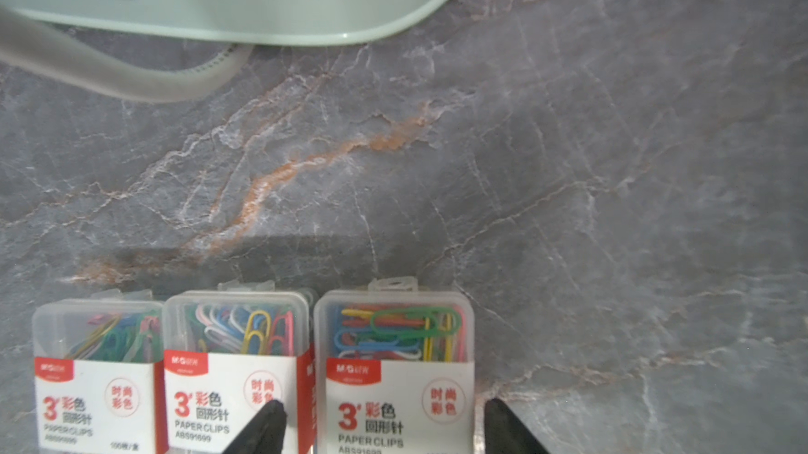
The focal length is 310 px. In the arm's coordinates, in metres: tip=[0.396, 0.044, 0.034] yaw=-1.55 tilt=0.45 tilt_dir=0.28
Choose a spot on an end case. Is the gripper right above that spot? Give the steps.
End case: pixel (394, 341)
Going straight down, the gripper lands at: (386, 410)
Gap right in the image ≈ 0.002 m
Gap up in the image ≈ 0.020 m
Image right, in the arm's axes = (cos(yaw), sin(yaw)) = (cos(-1.55), sin(-1.55)) = (0.021, -1.000)
Image up, in the arm's axes = (-sin(yaw), cos(yaw)) = (1.000, 0.021)
Move = gap right × image right + gap up × image up = 0.002 × (0.021, -1.000) + 0.020 × (1.000, 0.021) = (0.020, -0.002) m
Target = tip + move = (0.396, 0.044) + (0.020, -0.002) = (0.416, 0.042) m
Length of the move = √(0.020² + (-0.002)²) = 0.02010 m
Lined up (within 0.02 m)? 0.02010 ≥ 0.02, so no
